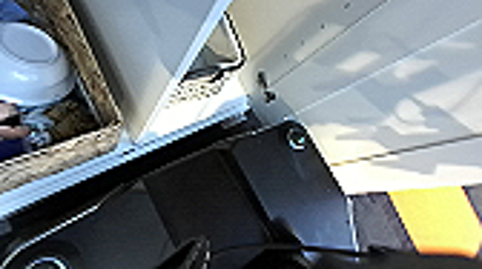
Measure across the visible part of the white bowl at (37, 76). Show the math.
True size ≈ 14.7 cm
Edges: (37, 30), (37, 104)
Size in pixels = 104 - 30 = 74 px
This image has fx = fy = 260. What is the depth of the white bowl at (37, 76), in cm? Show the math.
Depth = focal length × true size / size in pixels = 260 × 14.7 / 74 = 51.6 cm
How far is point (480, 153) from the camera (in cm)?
45.8
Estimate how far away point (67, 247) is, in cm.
38.8
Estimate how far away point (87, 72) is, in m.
0.492
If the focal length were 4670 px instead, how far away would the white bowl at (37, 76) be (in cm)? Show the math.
Depth = focal length × true size / size in pixels = 4670 × 14.7 / 74 = 927.7 cm
